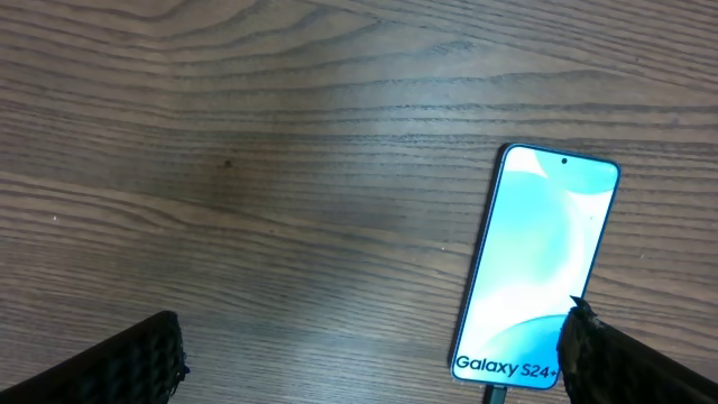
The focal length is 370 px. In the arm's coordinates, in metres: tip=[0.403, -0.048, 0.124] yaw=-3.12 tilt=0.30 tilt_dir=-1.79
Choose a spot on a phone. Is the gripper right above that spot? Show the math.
Phone: pixel (554, 186)
Going straight down, the gripper lands at: (342, 222)
Gap right in the picture ≈ 0.127 m
Gap up in the picture ≈ 0.024 m
Picture right, in the arm's axes = (cos(yaw), sin(yaw)) = (cos(-3.12), sin(-3.12)) = (-1.000, -0.022)
Picture up, in the arm's axes = (-sin(yaw), cos(yaw)) = (0.022, -1.000)
Move = gap right × picture right + gap up × picture up = 0.127 × (-1.000, -0.022) + 0.024 × (0.022, -1.000) = (-0.126, -0.027) m
Goal = tip + move = (0.403, -0.048) + (-0.126, -0.027) = (0.277, -0.075) m
Length of the move = √((-0.126)² + (-0.027)²) = 0.129 m
Lined up (within 0.02 m)? 0.129 ≥ 0.02, so no
